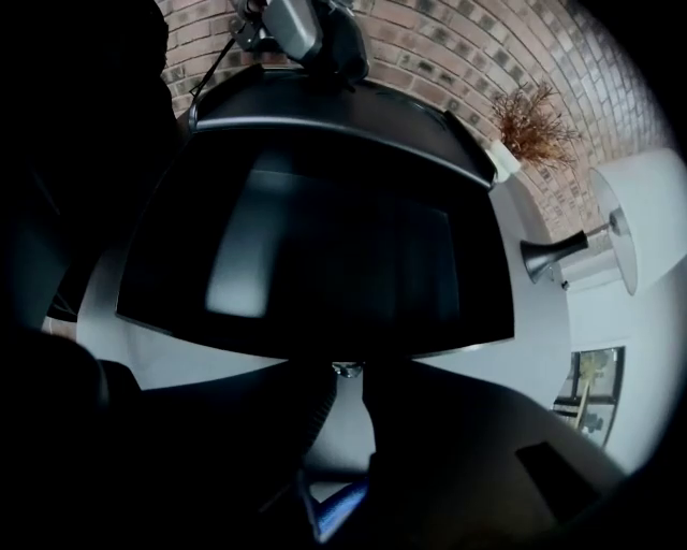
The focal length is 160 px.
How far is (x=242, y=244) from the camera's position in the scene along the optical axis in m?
0.12

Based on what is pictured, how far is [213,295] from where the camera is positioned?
0.11 m

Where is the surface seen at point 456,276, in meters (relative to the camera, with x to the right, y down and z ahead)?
(0.125, 0.005, 0.159)

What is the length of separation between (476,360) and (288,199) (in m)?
0.26

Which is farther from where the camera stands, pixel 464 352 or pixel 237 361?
pixel 464 352

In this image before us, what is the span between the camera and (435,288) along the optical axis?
14.9cm

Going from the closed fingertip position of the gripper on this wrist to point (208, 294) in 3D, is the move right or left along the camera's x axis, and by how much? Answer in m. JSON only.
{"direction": "left", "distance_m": 0.100}

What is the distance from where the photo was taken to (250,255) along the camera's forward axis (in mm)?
120

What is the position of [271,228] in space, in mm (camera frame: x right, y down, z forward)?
(-62, -37, 129)

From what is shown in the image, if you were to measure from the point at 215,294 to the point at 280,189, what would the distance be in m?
0.11

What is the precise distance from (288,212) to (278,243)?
0.101ft

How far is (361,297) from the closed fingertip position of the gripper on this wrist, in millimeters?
46

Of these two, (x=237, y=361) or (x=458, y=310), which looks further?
(x=458, y=310)

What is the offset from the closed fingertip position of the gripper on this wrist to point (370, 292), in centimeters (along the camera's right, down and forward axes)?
(2.9, -3.6, 2.7)

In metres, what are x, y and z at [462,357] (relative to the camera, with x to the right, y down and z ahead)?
(0.122, 0.088, 0.135)

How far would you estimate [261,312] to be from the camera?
11.2 centimetres

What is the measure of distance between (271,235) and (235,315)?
69mm

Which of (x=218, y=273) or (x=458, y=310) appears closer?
(x=218, y=273)

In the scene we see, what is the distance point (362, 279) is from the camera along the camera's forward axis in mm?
135

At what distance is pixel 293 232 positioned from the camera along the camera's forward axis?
132 mm

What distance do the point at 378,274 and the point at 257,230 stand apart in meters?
0.11

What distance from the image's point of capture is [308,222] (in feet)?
0.45

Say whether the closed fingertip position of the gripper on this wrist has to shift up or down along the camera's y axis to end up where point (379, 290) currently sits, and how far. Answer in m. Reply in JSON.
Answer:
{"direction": "up", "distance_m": 0.037}

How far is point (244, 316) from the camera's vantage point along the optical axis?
108 millimetres

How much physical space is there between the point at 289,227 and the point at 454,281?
0.579 feet
